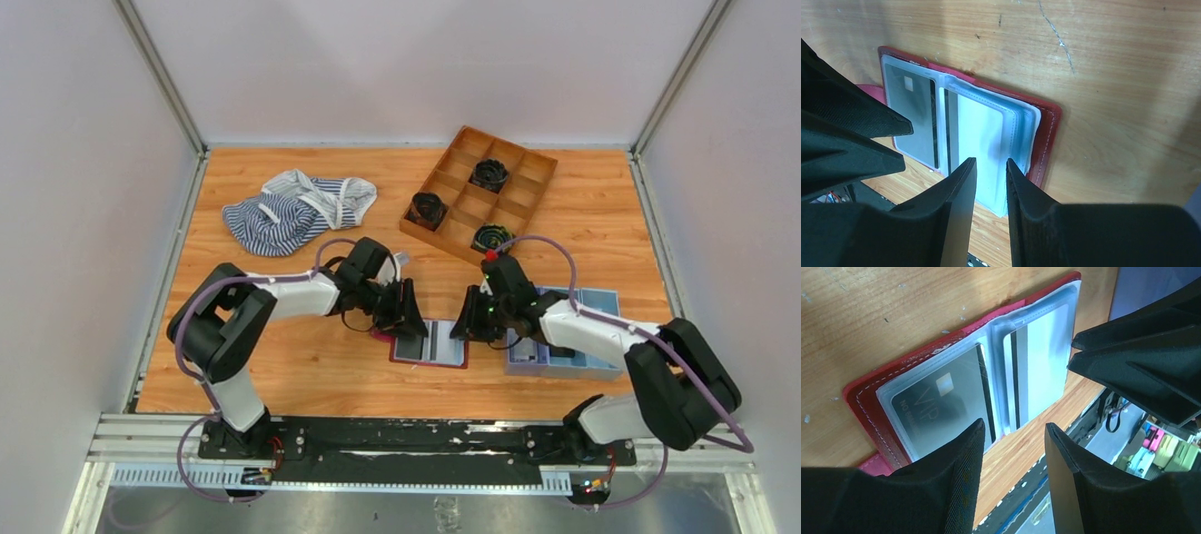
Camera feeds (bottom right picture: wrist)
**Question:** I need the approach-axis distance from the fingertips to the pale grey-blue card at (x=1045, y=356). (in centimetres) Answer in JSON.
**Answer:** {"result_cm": 5.3}

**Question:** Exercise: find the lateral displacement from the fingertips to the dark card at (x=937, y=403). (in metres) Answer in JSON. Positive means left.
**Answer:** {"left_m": 0.039}

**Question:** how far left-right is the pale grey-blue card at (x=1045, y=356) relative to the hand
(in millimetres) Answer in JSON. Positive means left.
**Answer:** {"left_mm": -19}

